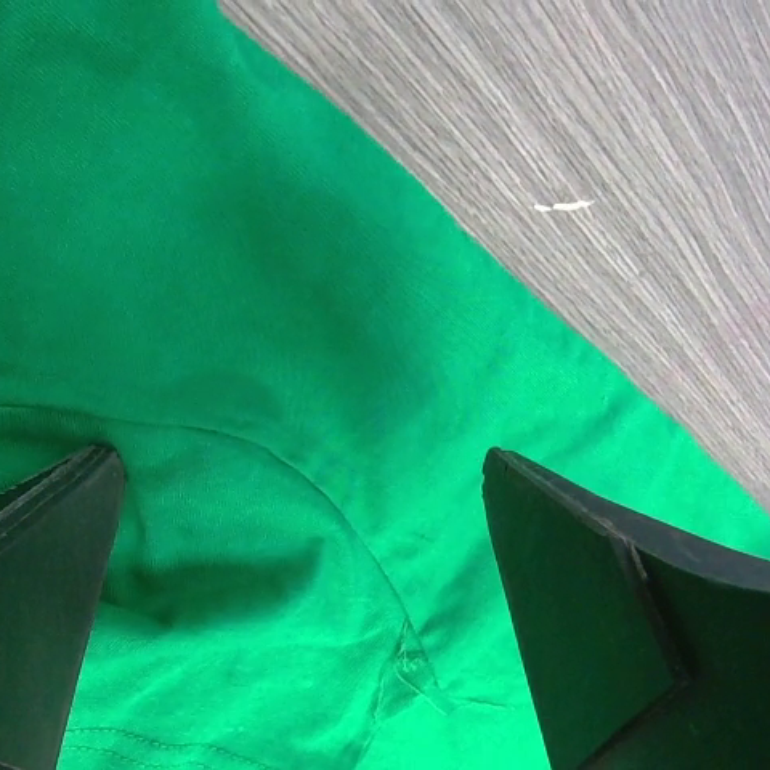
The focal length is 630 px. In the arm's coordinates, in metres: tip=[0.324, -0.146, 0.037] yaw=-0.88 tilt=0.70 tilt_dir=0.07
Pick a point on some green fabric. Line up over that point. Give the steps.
Green fabric: pixel (90, 225)
Spot straight below the gripper: (272, 440)
Offset right in the picture ≈ -0.039 m
Offset up in the picture ≈ 0.056 m
Picture right, in the arm's axes = (cos(yaw), sin(yaw)) = (cos(-0.88), sin(-0.88)) = (0.637, -0.771)
Picture up, in the arm's axes = (-sin(yaw), cos(yaw)) = (0.771, 0.637)
Move = offset right × picture right + offset up × picture up = -0.039 × (0.637, -0.771) + 0.056 × (0.771, 0.637) = (0.018, 0.066) m
Goal = tip + move = (0.324, -0.146) + (0.018, 0.066) = (0.342, -0.080) m
Distance to move = √(0.018² + 0.066²) = 0.068 m
Lined up already (within 0.02 m)? 0.068 ≥ 0.02, so no
